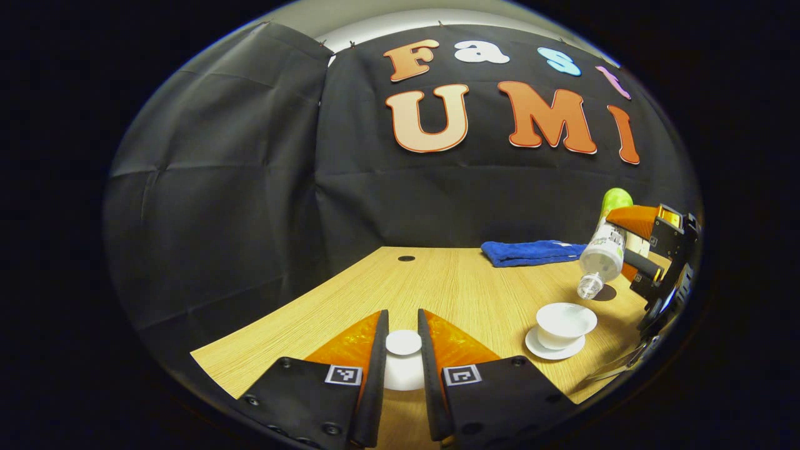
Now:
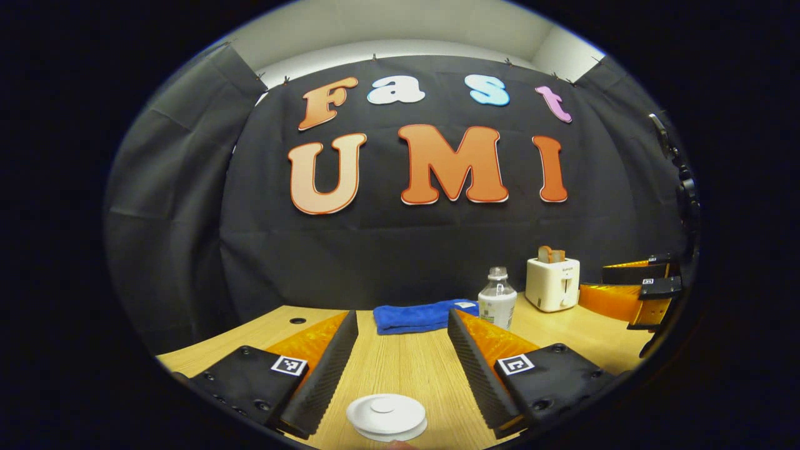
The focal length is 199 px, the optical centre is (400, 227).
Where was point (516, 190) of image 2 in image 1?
[602, 146]
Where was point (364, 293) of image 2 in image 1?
[471, 228]
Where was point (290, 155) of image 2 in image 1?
[388, 102]
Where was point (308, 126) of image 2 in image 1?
[401, 78]
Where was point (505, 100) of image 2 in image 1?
[577, 72]
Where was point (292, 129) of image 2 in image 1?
[382, 81]
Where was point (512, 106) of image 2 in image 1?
[584, 78]
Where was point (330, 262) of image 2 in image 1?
[441, 200]
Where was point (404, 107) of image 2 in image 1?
[494, 66]
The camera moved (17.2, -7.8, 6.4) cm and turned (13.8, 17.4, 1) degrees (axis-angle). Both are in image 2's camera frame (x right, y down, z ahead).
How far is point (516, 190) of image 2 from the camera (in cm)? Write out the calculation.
Match in image 1: (602, 146)
Lens distortion: too large to triangulate
Depth ≈ 59.2 cm
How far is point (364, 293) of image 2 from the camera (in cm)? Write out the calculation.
Match in image 1: (471, 228)
Lens distortion: too large to triangulate
Depth ≈ 64.9 cm
